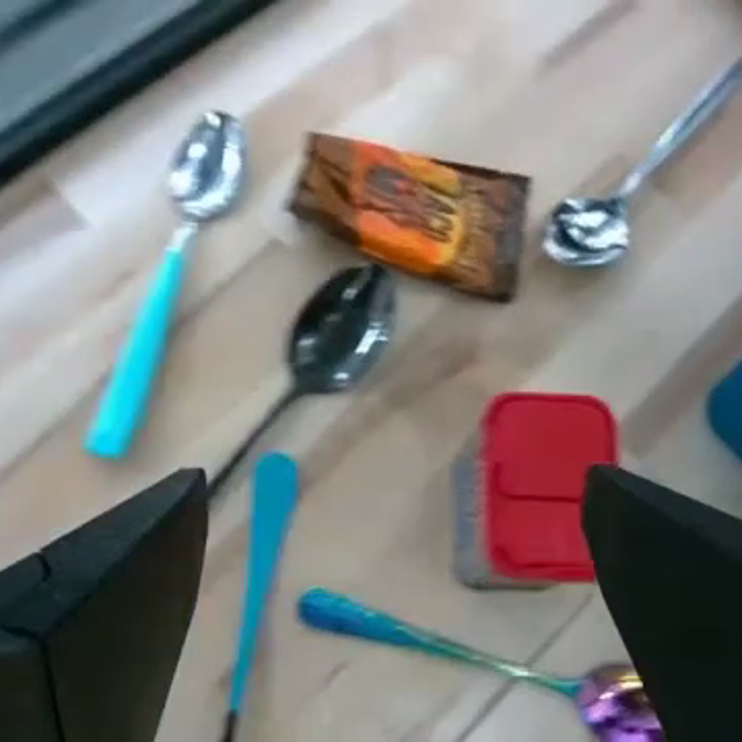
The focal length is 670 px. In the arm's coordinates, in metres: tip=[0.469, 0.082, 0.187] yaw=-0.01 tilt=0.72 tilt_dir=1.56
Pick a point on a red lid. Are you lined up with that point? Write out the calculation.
Red lid: pixel (547, 431)
Where the gripper would land, going straight down: (359, 583)
Offset right in the image ~ 0.065 m
Offset up in the image ~ 0.046 m
Image right, in the arm's axes = (cos(yaw), sin(yaw)) = (cos(-0.01), sin(-0.01)) = (1.000, -0.010)
Image up, in the arm's axes = (-sin(yaw), cos(yaw)) = (0.010, 1.000)
Move = offset right * image right + offset up * image up = 0.065 * (1.000, -0.010) + 0.046 * (0.010, 1.000) = (0.065, 0.045) m
Goal = tip + move = (0.469, 0.082) + (0.065, 0.045) = (0.534, 0.127) m
Distance to move = sqrt(0.065**2 + 0.045**2) = 0.079 m
Lined up (within 0.02 m)? 0.079 >= 0.02, so no
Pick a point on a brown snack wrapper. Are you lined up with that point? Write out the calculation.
Brown snack wrapper: pixel (427, 213)
Where the gripper would land, going straight down: (359, 583)
Offset right in the image ~ 0.037 m
Offset up in the image ~ 0.182 m
Image right, in the arm's axes = (cos(yaw), sin(yaw)) = (cos(-0.01), sin(-0.01)) = (1.000, -0.010)
Image up, in the arm's axes = (-sin(yaw), cos(yaw)) = (0.010, 1.000)
Move = offset right * image right + offset up * image up = 0.037 * (1.000, -0.010) + 0.182 * (0.010, 1.000) = (0.039, 0.182) m
Goal = tip + move = (0.469, 0.082) + (0.039, 0.182) = (0.508, 0.264) m
Distance to move = sqrt(0.039**2 + 0.182**2) = 0.186 m
Lined up (within 0.02 m)? 0.186 >= 0.02, so no
